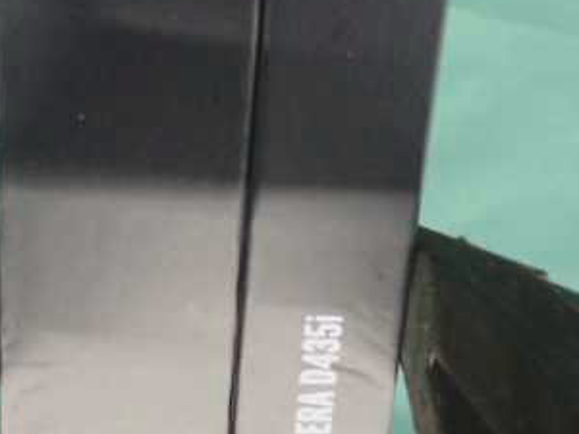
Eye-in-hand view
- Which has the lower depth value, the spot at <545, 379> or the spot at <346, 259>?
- The spot at <545, 379>.
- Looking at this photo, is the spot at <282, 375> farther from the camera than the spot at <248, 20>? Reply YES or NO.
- YES.
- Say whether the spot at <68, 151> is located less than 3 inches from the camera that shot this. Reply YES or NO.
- NO.
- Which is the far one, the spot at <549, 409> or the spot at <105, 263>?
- The spot at <105, 263>.
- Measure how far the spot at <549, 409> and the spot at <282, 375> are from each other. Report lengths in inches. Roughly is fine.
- 2 inches.
